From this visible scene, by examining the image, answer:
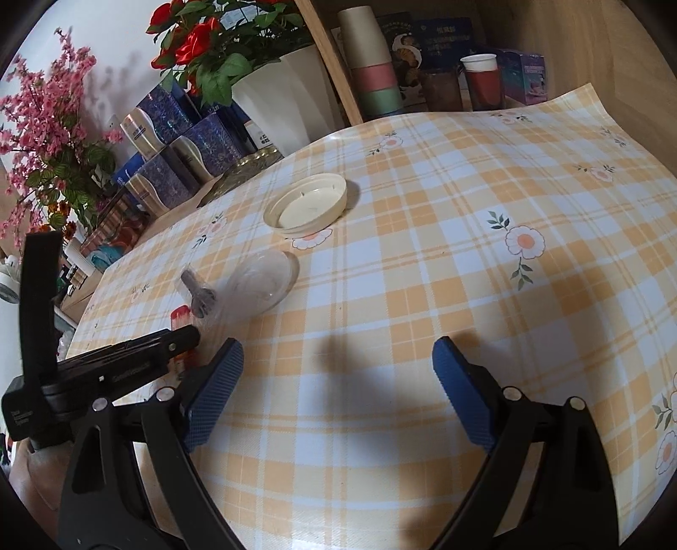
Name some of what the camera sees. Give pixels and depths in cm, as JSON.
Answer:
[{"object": "spork", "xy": [199, 296], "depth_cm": 23.9}, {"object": "red cup", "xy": [482, 81], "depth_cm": 29.1}, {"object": "cream lid", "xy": [306, 205], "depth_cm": 27.1}, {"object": "dome lid", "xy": [262, 284], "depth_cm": 21.5}]

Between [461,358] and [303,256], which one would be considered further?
[303,256]

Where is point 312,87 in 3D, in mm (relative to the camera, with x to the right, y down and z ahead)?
(-42, -283, 328)

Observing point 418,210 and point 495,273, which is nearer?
point 495,273

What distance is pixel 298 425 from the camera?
0.13 meters

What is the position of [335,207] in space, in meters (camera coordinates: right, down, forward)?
(-0.003, -0.057, 0.229)

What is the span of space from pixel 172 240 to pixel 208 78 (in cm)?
27.2

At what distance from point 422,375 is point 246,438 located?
111mm

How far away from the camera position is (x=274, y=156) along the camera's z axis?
0.54 m

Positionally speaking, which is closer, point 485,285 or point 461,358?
point 461,358

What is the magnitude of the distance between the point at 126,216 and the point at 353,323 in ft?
2.78

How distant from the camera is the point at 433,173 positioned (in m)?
0.23

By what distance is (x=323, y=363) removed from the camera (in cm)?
14.8

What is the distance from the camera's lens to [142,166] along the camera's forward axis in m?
0.53

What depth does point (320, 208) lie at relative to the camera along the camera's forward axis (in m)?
0.26

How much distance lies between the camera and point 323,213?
0.734ft

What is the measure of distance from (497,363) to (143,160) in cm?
97.9

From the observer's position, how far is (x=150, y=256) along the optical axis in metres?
0.39
